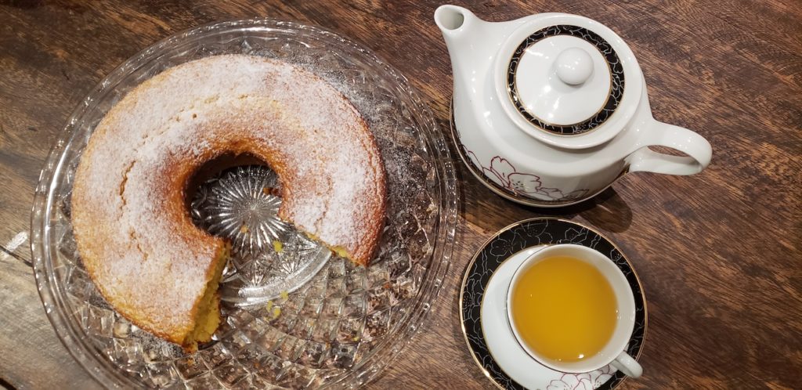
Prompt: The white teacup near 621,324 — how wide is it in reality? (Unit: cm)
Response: 8.9 cm

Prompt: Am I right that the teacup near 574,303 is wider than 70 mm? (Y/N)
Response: Y

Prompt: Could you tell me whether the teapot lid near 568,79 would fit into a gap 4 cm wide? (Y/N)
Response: N

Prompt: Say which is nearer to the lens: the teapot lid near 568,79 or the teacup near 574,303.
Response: the teapot lid

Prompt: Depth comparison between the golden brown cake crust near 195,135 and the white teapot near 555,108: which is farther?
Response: the golden brown cake crust

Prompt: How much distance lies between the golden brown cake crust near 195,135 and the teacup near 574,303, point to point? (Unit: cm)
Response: 32.5 cm

